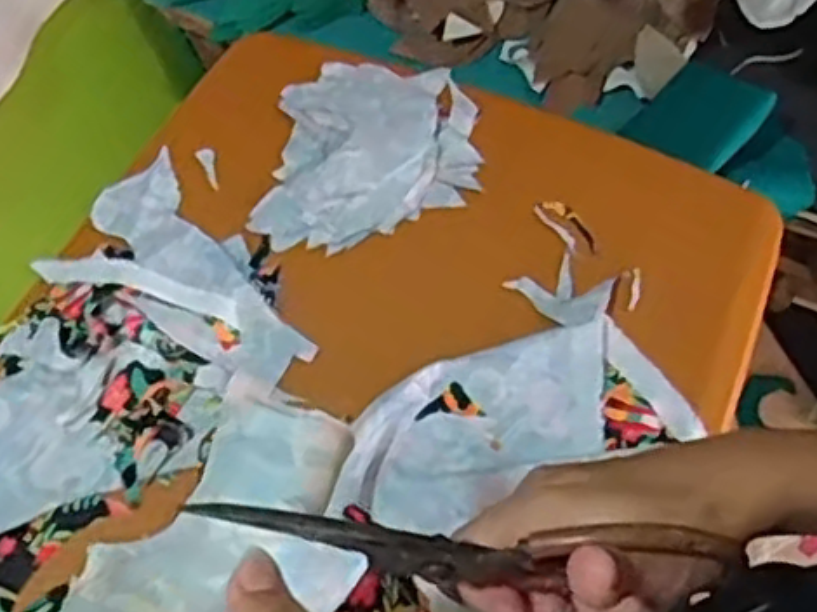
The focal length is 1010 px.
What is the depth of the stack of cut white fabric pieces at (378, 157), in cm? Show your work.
Opposite edges: (280, 161), (482, 161)
True span ≈ 15.2 cm
Span in the image = 482 - 280 = 202 px
Depth = focal length · true span / span in the image = 1010 · 15.2 / 202 = 76.0 cm
